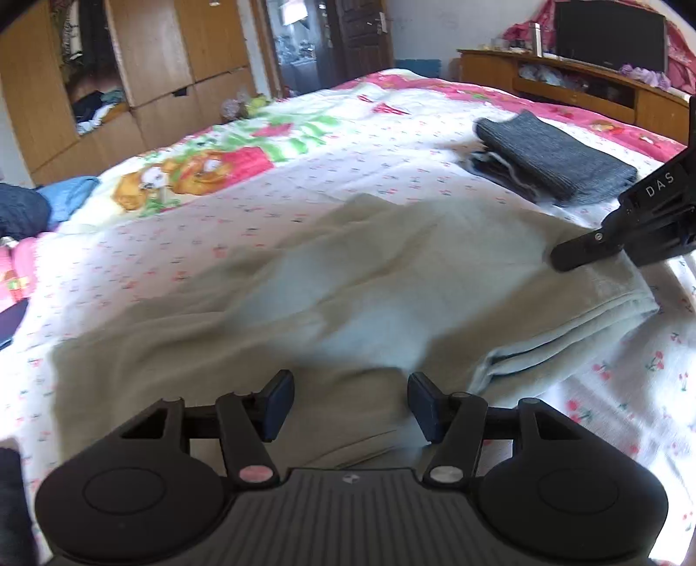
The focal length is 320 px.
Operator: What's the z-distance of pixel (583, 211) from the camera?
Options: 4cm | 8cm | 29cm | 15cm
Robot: 29cm
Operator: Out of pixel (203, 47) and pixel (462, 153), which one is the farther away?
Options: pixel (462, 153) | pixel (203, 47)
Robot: pixel (203, 47)
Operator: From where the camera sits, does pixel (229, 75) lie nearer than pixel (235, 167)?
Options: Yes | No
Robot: No
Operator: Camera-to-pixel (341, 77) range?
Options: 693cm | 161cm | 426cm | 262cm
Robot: 262cm
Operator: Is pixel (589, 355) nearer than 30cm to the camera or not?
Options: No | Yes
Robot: Yes
